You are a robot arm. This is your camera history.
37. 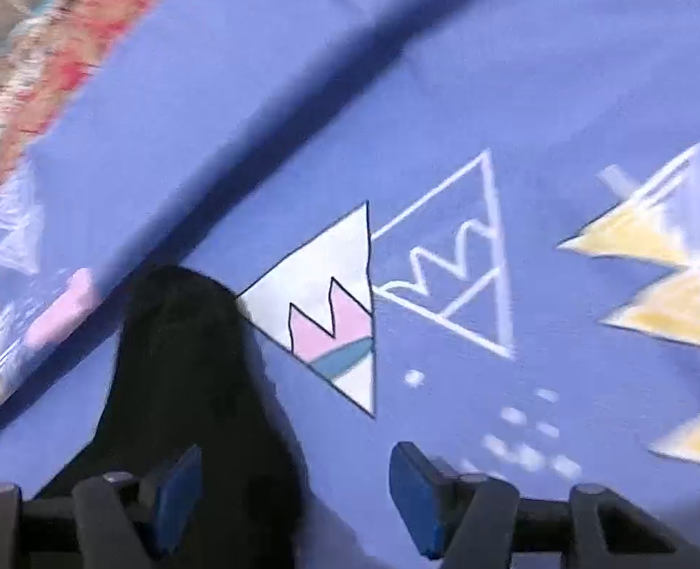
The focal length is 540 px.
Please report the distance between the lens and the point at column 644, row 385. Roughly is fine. 0.14 m
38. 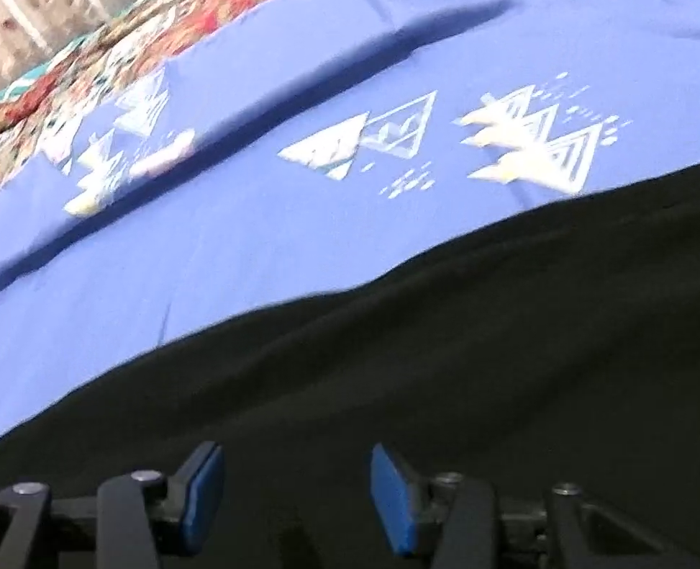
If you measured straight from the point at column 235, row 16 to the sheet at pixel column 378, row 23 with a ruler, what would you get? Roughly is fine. 0.20 m
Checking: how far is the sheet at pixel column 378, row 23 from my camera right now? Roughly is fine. 0.48 m
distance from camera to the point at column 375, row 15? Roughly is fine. 0.48 m
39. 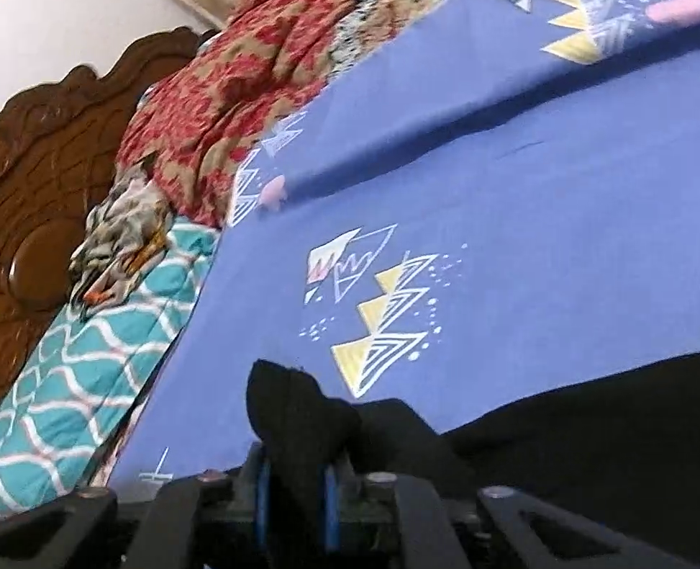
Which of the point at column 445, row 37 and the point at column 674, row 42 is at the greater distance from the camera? The point at column 445, row 37
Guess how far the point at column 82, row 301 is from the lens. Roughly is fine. 0.85 m
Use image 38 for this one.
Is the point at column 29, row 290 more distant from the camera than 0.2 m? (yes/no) Yes
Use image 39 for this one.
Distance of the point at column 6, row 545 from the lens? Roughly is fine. 0.06 m
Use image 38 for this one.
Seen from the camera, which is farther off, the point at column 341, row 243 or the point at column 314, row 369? The point at column 341, row 243
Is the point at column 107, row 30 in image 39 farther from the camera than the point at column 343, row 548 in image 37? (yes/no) Yes
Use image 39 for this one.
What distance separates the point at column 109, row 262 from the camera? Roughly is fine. 0.85 m
